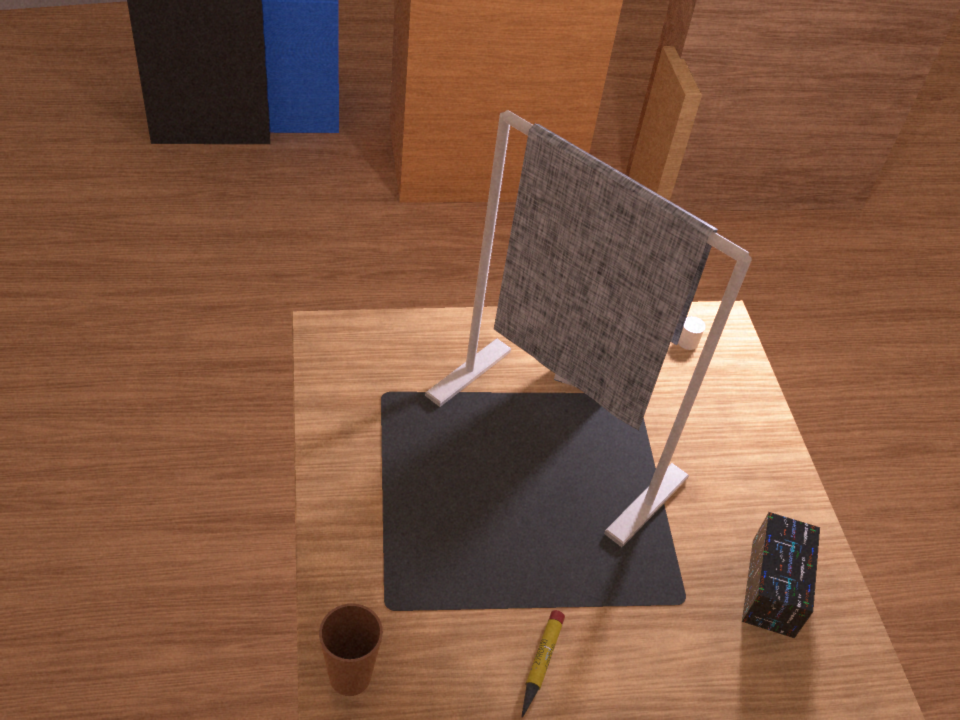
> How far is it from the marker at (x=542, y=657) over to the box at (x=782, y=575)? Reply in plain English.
Approximately 32 cm.
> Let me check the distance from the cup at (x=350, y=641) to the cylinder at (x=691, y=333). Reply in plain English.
About 73 cm apart.
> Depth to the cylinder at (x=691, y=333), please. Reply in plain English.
That's 158 cm.
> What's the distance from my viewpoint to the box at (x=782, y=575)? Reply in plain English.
Looks like 126 cm.
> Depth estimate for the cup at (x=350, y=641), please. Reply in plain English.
I'd say 117 cm.
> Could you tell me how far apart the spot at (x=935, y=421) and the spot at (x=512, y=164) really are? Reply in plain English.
Approximately 142 cm.
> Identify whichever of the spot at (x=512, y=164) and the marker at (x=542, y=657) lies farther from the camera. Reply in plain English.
It would be the spot at (x=512, y=164).
